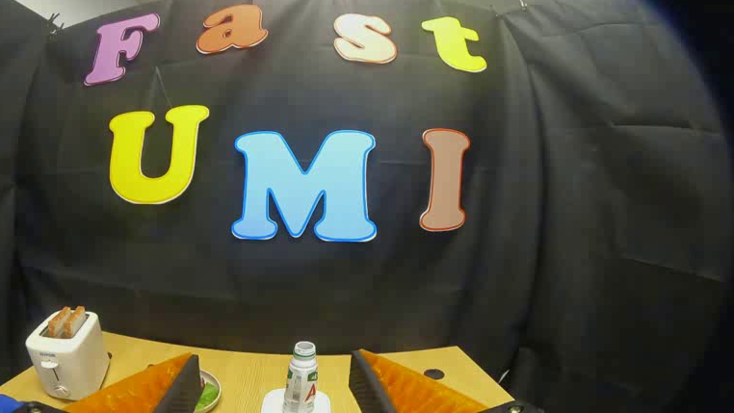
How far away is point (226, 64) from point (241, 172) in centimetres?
37.3

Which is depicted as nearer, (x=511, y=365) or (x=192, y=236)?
(x=192, y=236)

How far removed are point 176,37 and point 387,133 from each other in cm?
72.0

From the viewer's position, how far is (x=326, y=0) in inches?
31.85

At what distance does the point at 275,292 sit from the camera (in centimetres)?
73.5

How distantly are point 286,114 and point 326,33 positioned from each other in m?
0.334

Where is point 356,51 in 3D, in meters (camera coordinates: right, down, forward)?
(0.002, -0.510, 0.812)

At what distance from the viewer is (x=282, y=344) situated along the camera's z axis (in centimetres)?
73.7

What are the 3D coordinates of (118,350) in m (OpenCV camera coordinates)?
(-0.610, 0.427, 0.538)

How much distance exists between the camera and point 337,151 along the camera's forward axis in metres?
0.775

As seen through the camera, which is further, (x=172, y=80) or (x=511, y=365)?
(x=511, y=365)

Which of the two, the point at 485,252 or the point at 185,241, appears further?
the point at 485,252

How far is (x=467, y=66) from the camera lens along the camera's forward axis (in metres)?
0.880

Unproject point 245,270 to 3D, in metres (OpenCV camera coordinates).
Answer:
(-0.296, 0.180, 0.721)

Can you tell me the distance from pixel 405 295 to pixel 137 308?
2.432 feet

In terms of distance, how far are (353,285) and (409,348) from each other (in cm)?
28.8

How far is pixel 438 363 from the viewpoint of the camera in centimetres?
76.8

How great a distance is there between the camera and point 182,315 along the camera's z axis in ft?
2.227

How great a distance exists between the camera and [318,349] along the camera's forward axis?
0.759 meters

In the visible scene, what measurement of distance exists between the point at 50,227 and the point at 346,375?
100.4 centimetres

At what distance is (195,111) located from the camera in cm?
70.9
